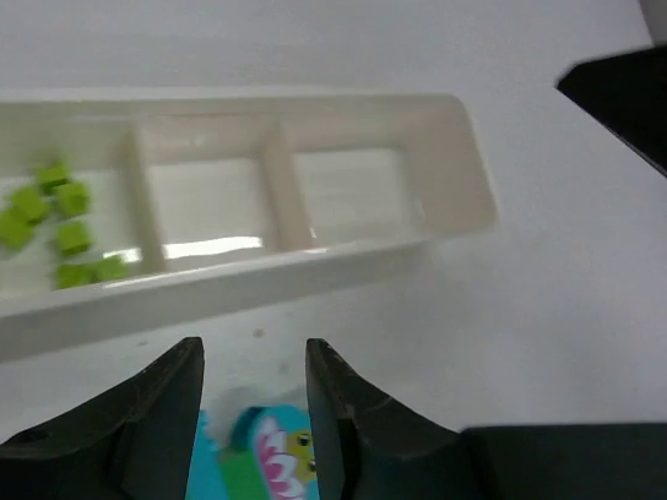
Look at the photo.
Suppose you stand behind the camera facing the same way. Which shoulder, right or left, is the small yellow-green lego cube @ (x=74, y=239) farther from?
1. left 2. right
2. right
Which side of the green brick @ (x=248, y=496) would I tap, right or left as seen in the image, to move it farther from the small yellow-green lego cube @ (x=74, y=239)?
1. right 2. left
2. left
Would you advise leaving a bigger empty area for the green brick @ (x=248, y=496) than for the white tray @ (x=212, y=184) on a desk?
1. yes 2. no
2. no
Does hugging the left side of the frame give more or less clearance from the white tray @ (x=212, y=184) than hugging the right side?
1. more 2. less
2. less
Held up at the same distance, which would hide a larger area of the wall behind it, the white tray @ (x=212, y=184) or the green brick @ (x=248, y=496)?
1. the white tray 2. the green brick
1. the white tray
